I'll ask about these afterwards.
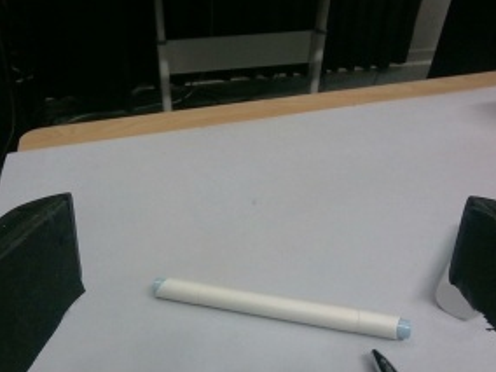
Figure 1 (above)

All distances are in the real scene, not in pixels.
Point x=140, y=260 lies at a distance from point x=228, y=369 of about 98 mm.
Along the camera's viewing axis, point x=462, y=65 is 1372 mm out.
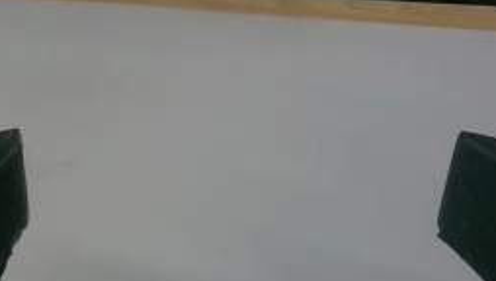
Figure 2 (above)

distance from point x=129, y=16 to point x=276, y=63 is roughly 163 mm
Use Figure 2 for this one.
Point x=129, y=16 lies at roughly 390 mm from the camera.
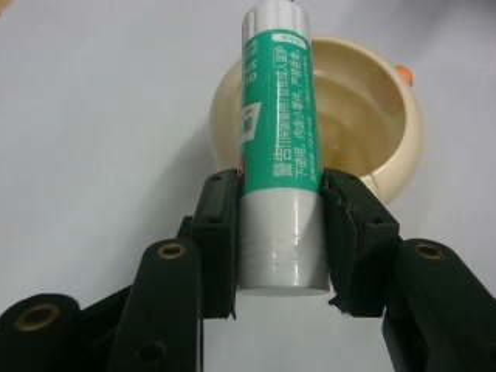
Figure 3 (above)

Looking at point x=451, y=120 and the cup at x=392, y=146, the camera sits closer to the cup at x=392, y=146.
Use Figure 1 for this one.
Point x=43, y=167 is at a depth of 348 mm.
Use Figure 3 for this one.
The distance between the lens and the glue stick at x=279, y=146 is 96 mm.
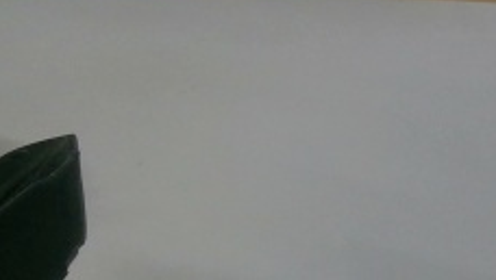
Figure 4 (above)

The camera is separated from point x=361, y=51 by 304 mm.
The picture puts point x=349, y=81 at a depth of 279 mm.
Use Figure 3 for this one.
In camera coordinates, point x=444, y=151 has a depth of 259 mm.
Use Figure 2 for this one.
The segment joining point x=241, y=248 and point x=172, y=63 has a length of 175 mm.
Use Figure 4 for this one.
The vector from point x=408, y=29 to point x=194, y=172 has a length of 183 mm.
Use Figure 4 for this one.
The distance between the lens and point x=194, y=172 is 237 mm.
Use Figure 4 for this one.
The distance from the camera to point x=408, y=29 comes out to 318 mm.
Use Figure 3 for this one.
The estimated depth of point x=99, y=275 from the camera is 223 mm.
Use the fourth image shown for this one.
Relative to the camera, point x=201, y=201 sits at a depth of 221 mm.
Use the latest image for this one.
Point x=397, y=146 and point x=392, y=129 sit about 13 mm from each other.
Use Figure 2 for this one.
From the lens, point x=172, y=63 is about 320 mm away.
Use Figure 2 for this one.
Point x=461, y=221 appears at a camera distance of 84 mm.
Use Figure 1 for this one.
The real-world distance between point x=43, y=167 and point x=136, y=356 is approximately 230 mm.
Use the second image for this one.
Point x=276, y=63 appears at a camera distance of 317 mm.
